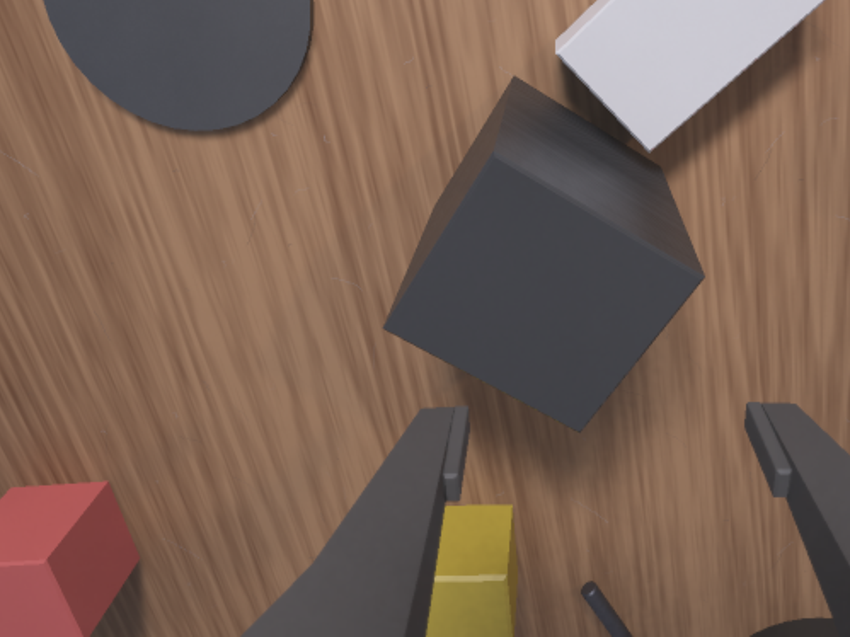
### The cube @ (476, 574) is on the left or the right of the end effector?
left

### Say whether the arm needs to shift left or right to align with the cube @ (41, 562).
left

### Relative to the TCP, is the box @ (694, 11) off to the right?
yes

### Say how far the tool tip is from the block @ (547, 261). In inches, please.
2.3

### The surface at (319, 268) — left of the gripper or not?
yes

